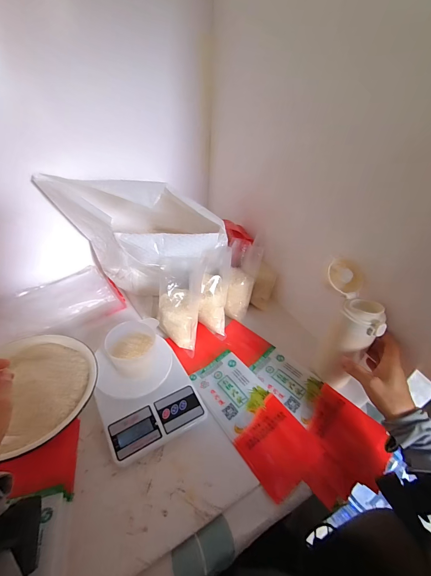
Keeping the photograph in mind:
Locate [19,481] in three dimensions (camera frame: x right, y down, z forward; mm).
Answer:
(-249, 246, 357)

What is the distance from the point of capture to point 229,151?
736 millimetres

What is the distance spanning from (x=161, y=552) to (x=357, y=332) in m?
0.388

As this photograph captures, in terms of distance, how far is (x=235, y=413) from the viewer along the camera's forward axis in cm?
47.0

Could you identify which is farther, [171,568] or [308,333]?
[308,333]

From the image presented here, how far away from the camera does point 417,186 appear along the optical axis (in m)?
0.413

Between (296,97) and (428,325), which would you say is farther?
(296,97)

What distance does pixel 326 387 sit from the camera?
1.660ft

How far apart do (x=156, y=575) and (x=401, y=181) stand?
62.5cm

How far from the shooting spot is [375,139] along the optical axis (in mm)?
471

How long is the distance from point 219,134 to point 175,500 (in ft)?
2.572

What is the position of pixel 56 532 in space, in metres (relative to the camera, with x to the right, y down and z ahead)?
(-0.195, 0.299, 0.344)

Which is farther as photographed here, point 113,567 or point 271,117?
point 271,117

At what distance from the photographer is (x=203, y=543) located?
1.161 ft

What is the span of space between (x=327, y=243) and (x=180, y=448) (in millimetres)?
458

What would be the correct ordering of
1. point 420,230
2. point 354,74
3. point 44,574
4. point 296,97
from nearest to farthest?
point 44,574, point 420,230, point 354,74, point 296,97

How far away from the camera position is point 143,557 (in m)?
0.339

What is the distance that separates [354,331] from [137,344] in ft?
1.131

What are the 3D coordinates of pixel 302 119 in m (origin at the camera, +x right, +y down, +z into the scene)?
(0.183, -0.352, 0.588)

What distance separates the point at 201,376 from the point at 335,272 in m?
0.302

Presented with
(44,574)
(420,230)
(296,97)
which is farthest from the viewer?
(296,97)

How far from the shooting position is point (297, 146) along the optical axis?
0.602 meters

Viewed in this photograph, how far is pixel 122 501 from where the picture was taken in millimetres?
376
